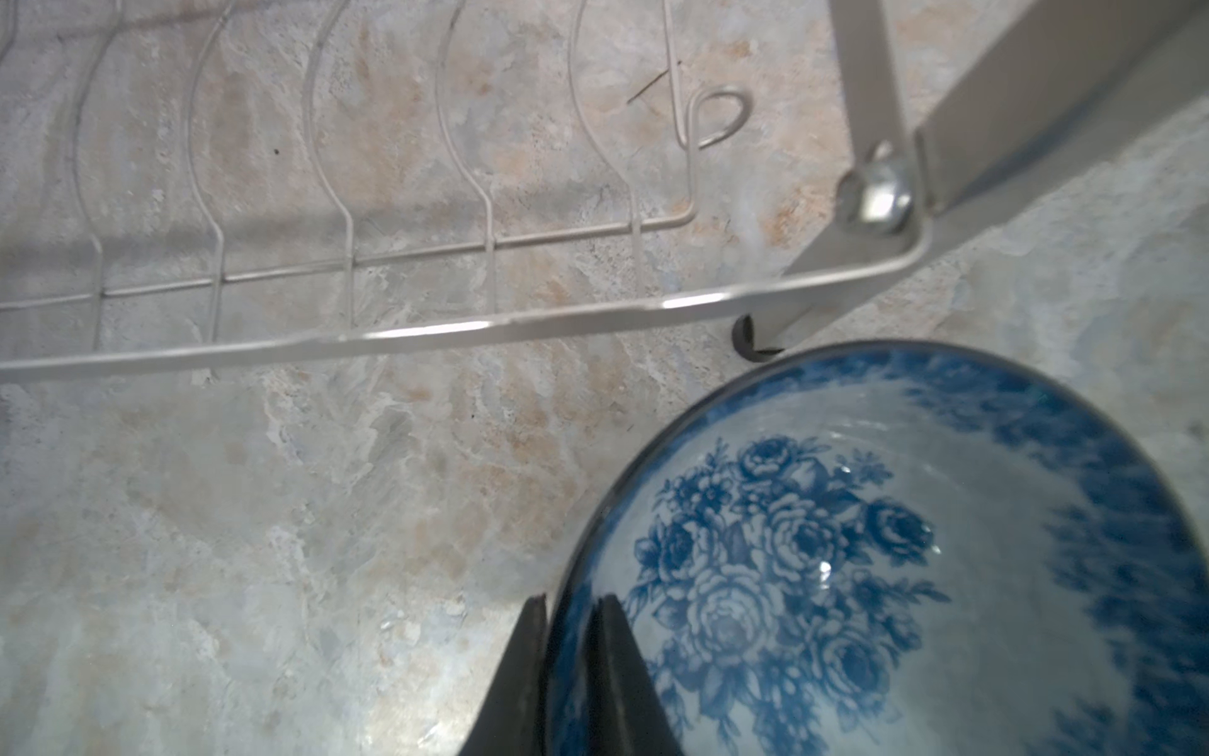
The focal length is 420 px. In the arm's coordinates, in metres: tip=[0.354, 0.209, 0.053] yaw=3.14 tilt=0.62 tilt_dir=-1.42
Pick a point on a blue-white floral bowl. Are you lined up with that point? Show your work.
Blue-white floral bowl: pixel (849, 555)
Where the gripper would land if lowered vertically: (566, 620)
Offset right in the picture ≈ 0.070 m
Offset up in the picture ≈ 0.010 m
Picture right, in the arm's axes = (cos(yaw), sin(yaw)) = (cos(3.14), sin(3.14)) = (-1.000, 0.002)
Picture up, in the arm's axes = (-sin(yaw), cos(yaw)) = (-0.002, -1.000)
Move = offset right * picture right + offset up * picture up = 0.070 * (-1.000, 0.002) + 0.010 * (-0.002, -1.000) = (-0.070, -0.010) m
Goal = tip + move = (0.354, 0.209) + (-0.070, -0.010) = (0.284, 0.199) m
Length of the move = sqrt((-0.070)^2 + (-0.010)^2) = 0.071 m
Lined up (within 0.02 m)? 0.071 >= 0.02, so no
